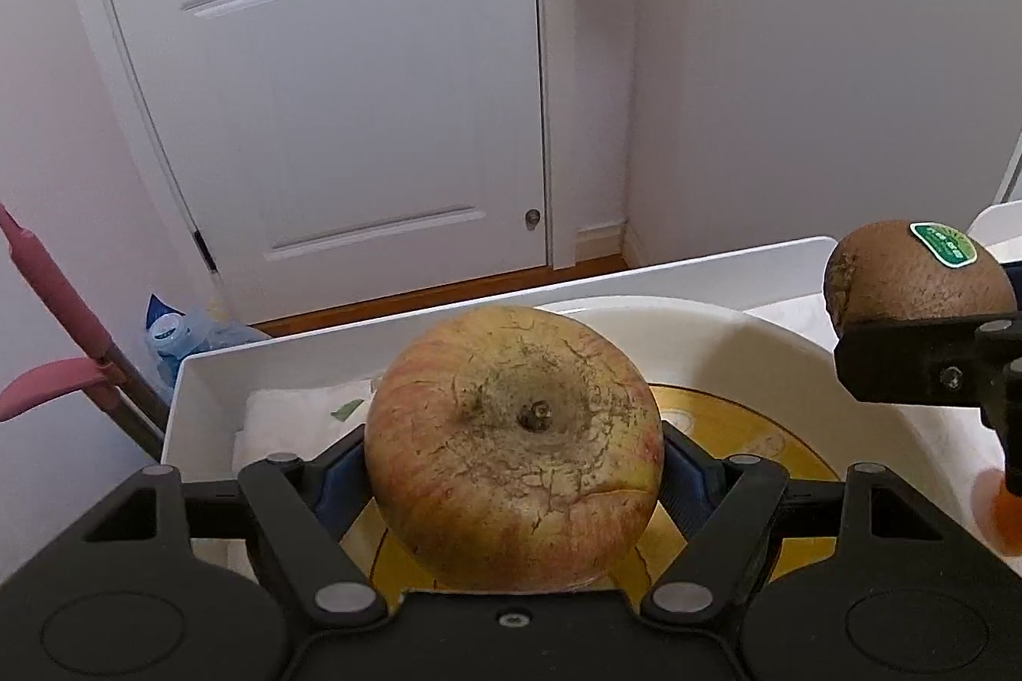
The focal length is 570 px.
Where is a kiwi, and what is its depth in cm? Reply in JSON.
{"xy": [882, 272], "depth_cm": 11.5}
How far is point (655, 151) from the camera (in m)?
1.08
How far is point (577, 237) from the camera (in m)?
1.34
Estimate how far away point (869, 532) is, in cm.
6.7
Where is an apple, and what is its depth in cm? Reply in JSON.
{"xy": [515, 434], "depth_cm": 11.0}
